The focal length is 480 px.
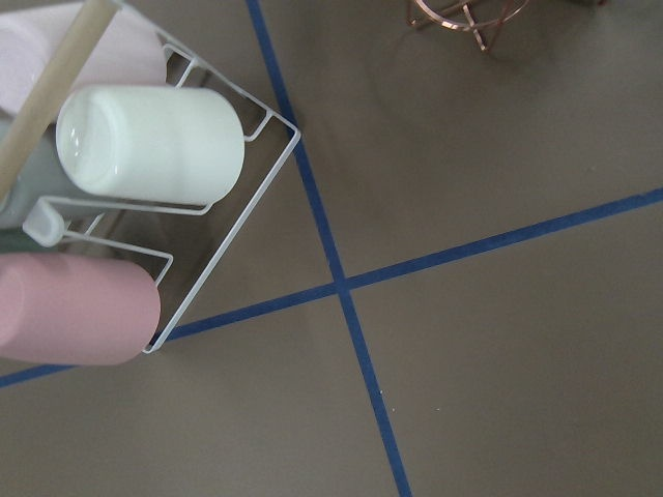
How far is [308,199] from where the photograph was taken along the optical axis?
38.8 cm

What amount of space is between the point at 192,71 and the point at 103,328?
0.220 metres

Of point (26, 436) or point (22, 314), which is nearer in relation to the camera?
point (22, 314)

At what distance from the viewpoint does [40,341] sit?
0.273 meters

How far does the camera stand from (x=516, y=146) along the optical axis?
1.187 feet

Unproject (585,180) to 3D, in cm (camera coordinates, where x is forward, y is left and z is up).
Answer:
(35.5, -18.7, 5.2)

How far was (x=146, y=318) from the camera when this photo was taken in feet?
1.093

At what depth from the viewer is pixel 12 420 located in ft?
1.437

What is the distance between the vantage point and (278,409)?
398 mm

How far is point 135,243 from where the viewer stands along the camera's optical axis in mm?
413

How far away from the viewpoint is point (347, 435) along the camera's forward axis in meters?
0.390

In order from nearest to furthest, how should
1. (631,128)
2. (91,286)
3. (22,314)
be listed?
(22,314)
(91,286)
(631,128)

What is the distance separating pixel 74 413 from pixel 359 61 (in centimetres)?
39.0

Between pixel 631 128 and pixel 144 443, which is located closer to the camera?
pixel 631 128

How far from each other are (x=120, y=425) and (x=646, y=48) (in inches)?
20.26

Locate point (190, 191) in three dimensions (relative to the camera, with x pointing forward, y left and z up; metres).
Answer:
(0.290, 0.085, 0.036)

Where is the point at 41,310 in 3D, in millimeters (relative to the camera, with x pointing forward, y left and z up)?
(266, 161, -33)

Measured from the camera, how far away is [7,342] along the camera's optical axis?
260 millimetres

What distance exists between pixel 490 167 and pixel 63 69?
0.931 ft

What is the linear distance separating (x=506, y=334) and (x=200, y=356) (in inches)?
9.78

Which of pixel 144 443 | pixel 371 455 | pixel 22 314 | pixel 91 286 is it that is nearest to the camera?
pixel 22 314

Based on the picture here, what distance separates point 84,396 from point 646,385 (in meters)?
0.458

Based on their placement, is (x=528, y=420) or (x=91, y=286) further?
(x=528, y=420)
